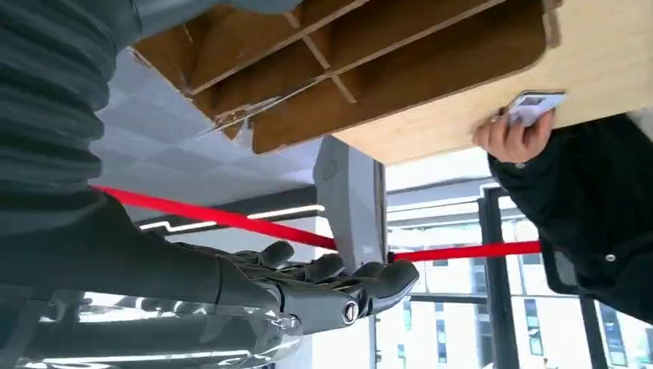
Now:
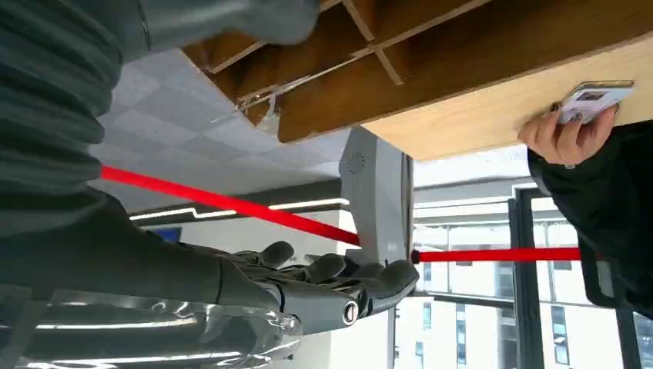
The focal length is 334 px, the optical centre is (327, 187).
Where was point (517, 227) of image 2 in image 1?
[487, 225]
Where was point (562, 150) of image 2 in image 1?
[511, 150]
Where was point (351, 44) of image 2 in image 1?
[311, 72]
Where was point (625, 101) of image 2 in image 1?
[560, 106]
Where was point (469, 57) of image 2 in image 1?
[408, 80]
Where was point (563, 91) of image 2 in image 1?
[507, 98]
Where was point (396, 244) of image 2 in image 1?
[371, 246]
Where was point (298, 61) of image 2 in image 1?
[267, 84]
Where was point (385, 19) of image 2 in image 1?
[338, 51]
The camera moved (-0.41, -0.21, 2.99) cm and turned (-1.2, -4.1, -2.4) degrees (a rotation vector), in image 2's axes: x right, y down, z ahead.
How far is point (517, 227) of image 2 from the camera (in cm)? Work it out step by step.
Match in image 1: (487, 225)
Lens distortion: small
Corrected for the turn = (487, 225) rotated by (1.2, 4.1, 2.4) degrees = (515, 227)
Disparity in x = 515 - 517 = -2 px, too small to triangulate
Depth ~ 325.8 cm
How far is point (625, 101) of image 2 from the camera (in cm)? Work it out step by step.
Match in image 1: (560, 106)
Lens distortion: small
Corrected for the turn = (560, 106) rotated by (1.2, 4.1, 2.4) degrees = (602, 105)
Disparity in x = 602 - 625 = -23 px
Pixels from centre = 602 - 327 = 275 px
Depth = (focal length * move right - pixels from centre * move ahead) / disparity = (334 * (-0.41) - 275 * 2.99) / (-23) = (-136.94 - 822.25) / (-23) = -959.19 / (-23) = 41.7 cm
